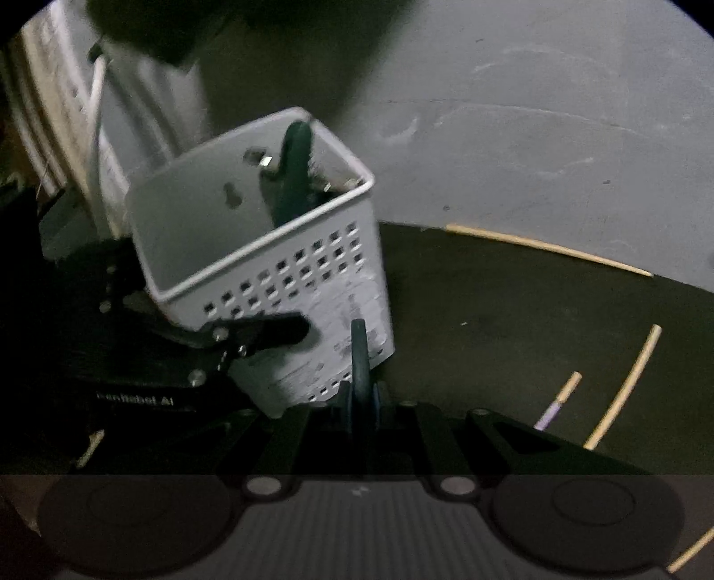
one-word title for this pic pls Sticks
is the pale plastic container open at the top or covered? It's open at the top, with no lid on it.
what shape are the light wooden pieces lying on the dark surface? They're thin, straight sticks.
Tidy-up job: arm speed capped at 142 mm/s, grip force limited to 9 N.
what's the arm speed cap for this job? The arm speed is capped at 142 mm/s.
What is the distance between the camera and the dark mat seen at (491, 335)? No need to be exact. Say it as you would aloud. twenty-five centimetres
